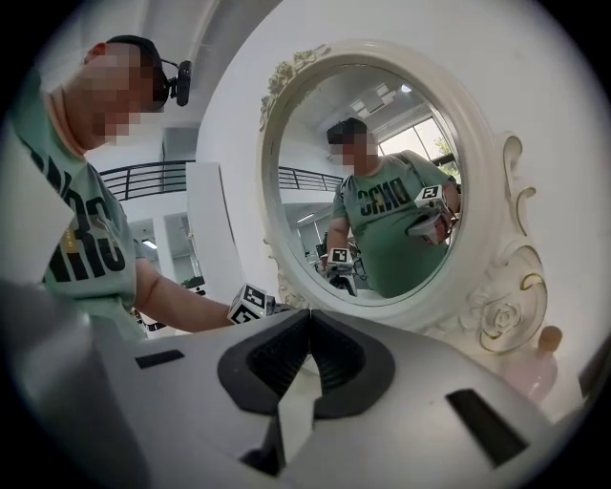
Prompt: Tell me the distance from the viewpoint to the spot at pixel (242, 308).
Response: 26.2 cm.

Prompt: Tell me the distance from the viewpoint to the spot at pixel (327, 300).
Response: 34.5 cm.

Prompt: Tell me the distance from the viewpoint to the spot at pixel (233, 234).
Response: 96.7 cm.

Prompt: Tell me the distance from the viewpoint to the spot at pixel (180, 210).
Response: 247.5 cm.

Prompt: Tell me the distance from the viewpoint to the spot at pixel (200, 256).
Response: 80.3 cm.

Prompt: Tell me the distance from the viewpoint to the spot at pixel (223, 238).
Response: 92.5 cm.

